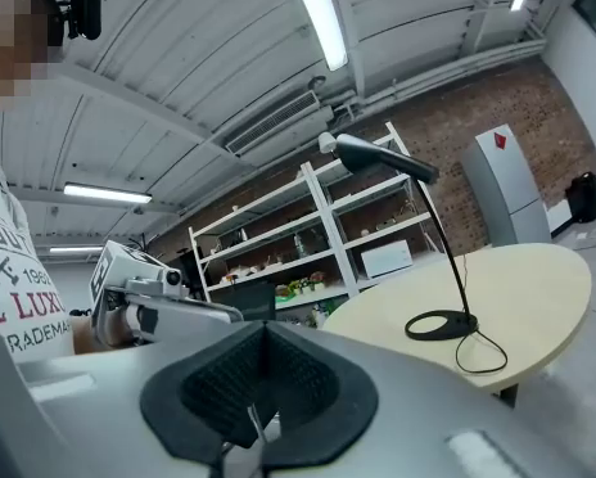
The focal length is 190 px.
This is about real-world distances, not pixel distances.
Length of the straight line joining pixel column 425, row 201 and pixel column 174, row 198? Approximately 3.8 meters
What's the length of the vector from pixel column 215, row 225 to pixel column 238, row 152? Approximately 1.0 meters
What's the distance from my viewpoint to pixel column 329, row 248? Approximately 2.1 meters
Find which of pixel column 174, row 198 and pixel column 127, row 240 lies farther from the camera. Pixel column 127, row 240
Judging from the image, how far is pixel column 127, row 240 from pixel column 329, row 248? Approximately 4.9 meters
